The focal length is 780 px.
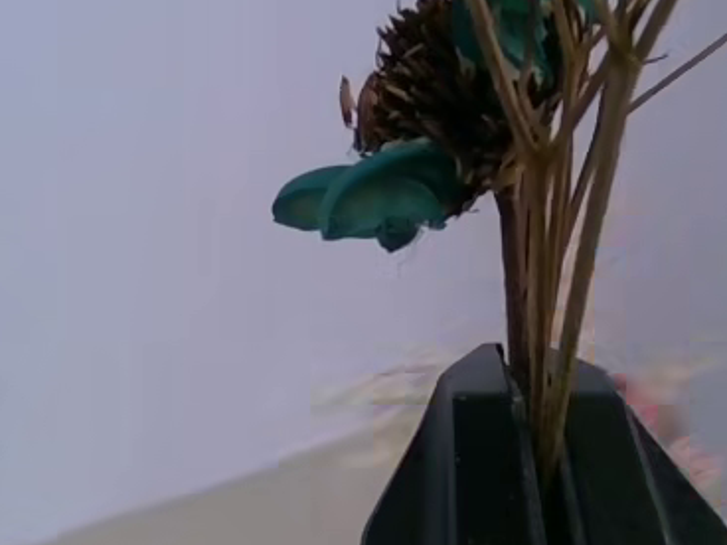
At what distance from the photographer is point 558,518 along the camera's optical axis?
0.07 m

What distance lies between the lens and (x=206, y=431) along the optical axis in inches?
29.50

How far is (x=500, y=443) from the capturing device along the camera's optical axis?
0.231 ft

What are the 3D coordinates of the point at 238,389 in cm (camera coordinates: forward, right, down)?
(76.8, -12.0, 11.5)

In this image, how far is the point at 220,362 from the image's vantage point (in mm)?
748

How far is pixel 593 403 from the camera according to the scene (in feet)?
0.24

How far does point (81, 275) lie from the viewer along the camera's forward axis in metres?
0.64

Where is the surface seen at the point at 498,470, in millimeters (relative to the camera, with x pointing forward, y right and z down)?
(67, 12, 18)

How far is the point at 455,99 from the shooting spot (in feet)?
0.30

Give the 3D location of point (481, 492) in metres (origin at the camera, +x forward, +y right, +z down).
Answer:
(0.066, 0.010, 0.019)

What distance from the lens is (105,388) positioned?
672mm

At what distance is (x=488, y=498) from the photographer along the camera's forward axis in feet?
0.21
